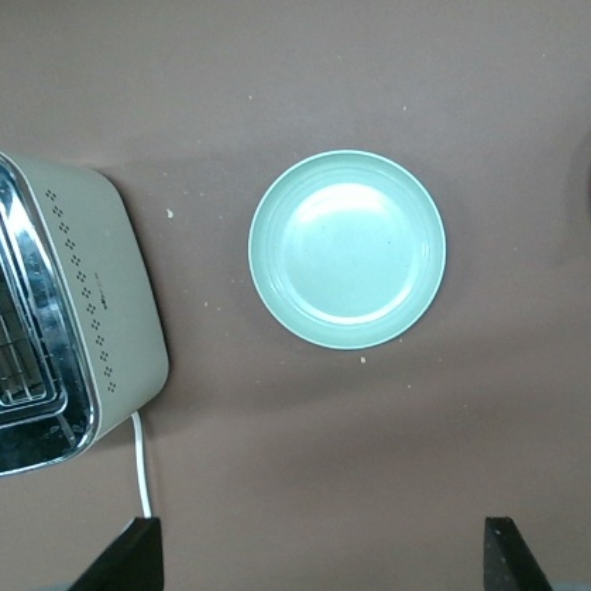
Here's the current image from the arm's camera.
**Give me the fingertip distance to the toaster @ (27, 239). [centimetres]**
34.6 centimetres.

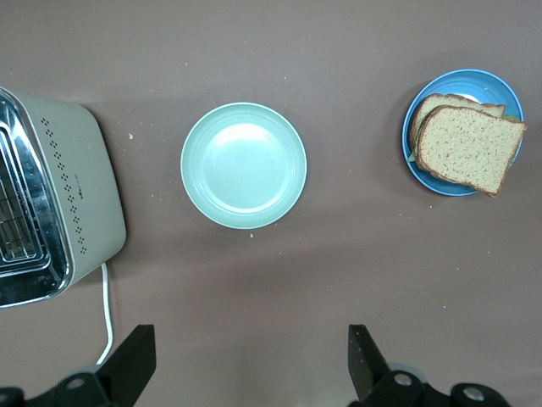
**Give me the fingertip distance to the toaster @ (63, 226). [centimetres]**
31.7 centimetres.

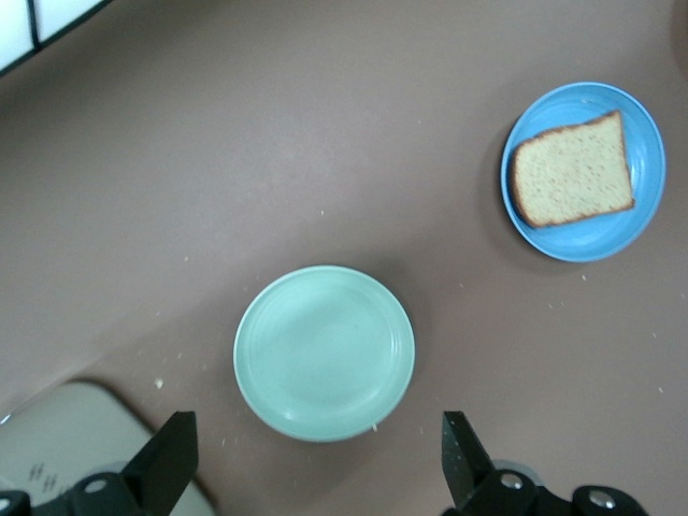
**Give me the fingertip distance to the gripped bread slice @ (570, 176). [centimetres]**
43.1 centimetres.

